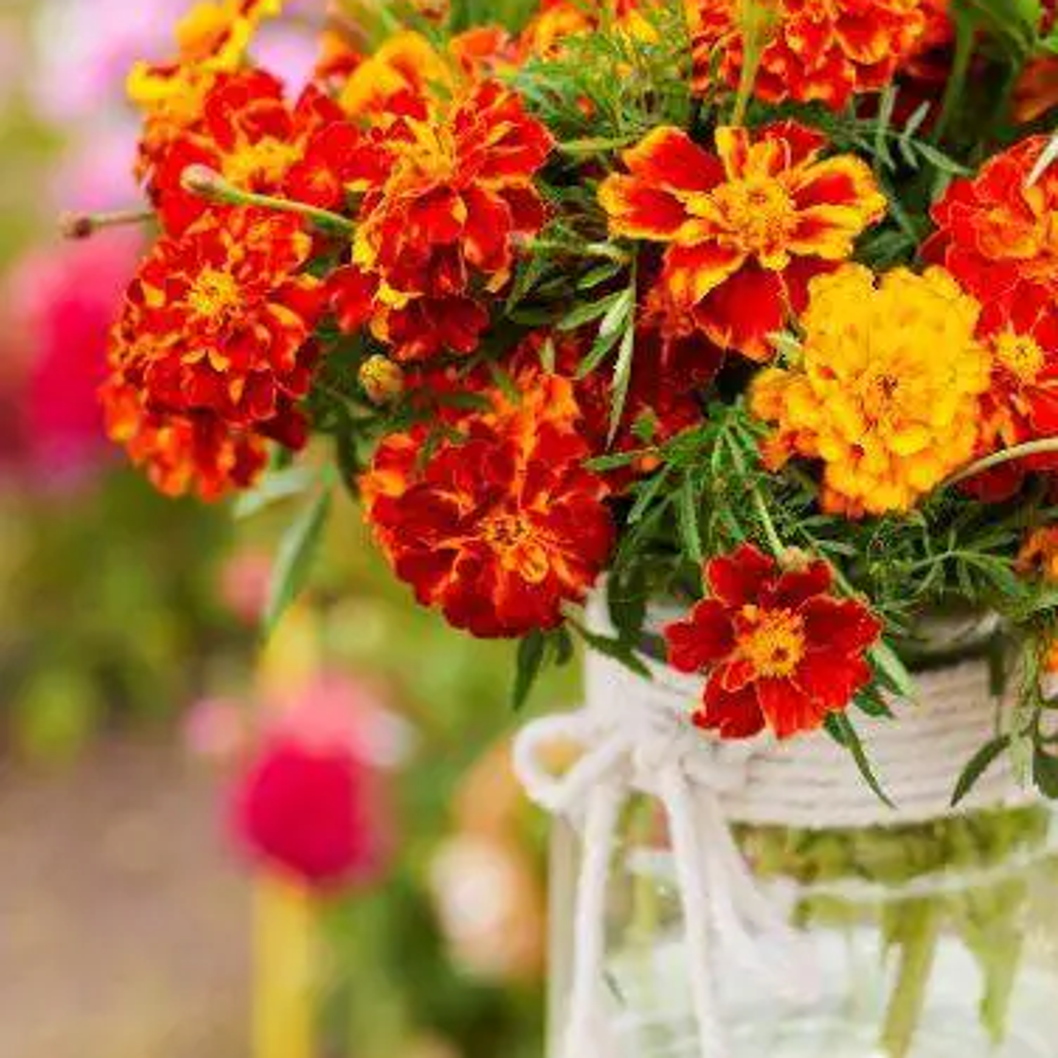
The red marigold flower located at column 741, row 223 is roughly 46 millimeters across.
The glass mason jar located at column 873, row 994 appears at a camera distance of 896 millimeters.
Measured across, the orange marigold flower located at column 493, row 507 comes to 44 millimeters.
